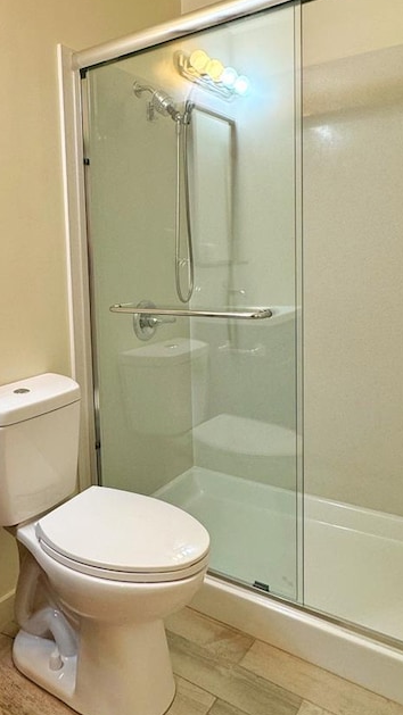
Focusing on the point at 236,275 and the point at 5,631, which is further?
the point at 236,275

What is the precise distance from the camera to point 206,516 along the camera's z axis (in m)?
1.99

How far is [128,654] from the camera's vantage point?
1309 millimetres

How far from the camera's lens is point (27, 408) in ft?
4.27

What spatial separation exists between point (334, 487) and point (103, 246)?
1338 mm

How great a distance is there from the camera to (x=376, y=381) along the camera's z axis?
207cm

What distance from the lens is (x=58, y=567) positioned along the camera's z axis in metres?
1.22

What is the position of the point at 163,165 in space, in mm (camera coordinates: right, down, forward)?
(-156, -772, 1923)

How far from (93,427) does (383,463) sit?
112 cm

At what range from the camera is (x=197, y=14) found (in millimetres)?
1351

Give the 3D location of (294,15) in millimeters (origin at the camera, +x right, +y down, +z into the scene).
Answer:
(265, -997, 1401)

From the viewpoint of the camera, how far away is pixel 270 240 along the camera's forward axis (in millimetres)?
1834

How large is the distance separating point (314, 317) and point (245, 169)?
668 mm

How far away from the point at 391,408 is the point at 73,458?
1.23 metres

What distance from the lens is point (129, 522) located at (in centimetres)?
134

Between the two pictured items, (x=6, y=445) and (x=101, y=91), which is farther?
(x=101, y=91)

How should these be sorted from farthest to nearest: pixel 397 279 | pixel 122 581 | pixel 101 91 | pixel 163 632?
1. pixel 397 279
2. pixel 101 91
3. pixel 163 632
4. pixel 122 581

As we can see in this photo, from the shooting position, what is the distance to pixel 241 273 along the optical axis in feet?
6.28

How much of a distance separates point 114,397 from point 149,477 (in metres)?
0.37

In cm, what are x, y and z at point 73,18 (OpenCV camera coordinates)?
(-44, -118, 158)

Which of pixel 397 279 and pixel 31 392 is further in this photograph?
pixel 397 279

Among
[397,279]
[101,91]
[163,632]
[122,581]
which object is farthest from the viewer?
[397,279]

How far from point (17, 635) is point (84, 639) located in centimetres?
34
